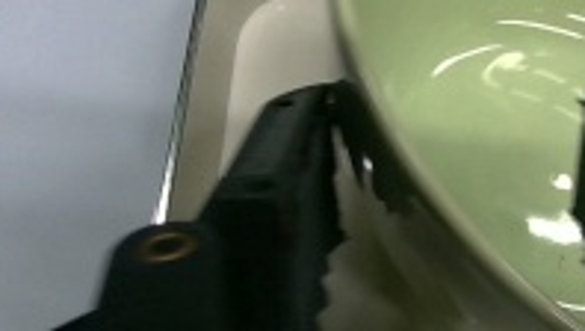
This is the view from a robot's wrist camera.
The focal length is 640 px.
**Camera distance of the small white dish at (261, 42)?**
6.2 inches

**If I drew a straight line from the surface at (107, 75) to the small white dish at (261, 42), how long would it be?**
1.4 inches

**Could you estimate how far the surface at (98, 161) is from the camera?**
5.6 inches

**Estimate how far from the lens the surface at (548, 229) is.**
5.0 inches

